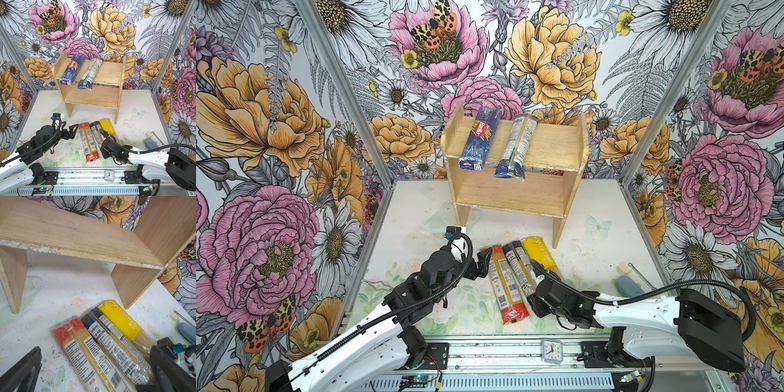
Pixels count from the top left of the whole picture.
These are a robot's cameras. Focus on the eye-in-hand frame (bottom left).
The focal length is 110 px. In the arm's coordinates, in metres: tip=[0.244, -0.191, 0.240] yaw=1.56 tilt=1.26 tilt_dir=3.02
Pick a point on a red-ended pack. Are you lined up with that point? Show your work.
Red-ended pack: pixel (79, 349)
Spot straight below the gripper: (62, 387)
Error right in the image ≈ 0.024 m
Error up in the image ≈ 0.068 m
Image right, in the arm's axes = (cos(yaw), sin(yaw)) = (cos(1.56), sin(1.56)) = (0.011, 1.000)
Image up, in the arm's axes = (-sin(yaw), cos(yaw)) = (-1.000, 0.011)
Move = error right × image right + error up × image up = 0.024 × (0.011, 1.000) + 0.068 × (-1.000, 0.011) = (-0.068, 0.025) m
Goal = tip + move = (0.244, -0.191) + (-0.068, 0.025) = (0.176, -0.166) m
Distance to move = √((-0.068)² + 0.025²) = 0.072 m
Lined up (within 0.02 m)? 0.072 ≥ 0.02, so no
